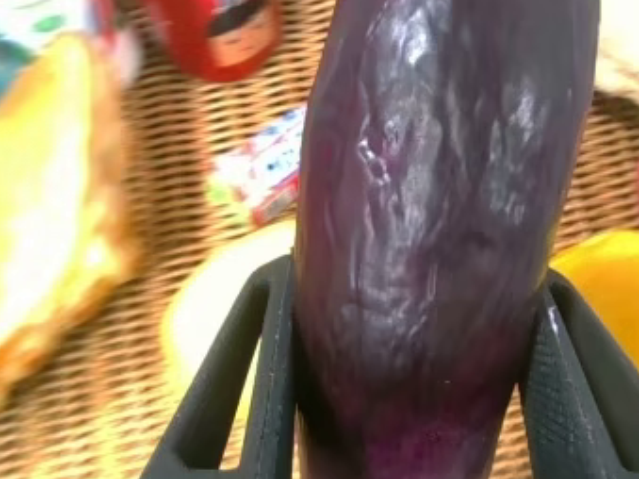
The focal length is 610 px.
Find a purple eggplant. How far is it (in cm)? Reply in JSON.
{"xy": [447, 206], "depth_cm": 8.3}
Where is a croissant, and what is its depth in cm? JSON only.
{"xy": [4, 264], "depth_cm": 20.9}
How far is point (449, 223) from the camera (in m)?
0.08
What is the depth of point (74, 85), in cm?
21.6
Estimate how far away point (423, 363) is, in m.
0.09
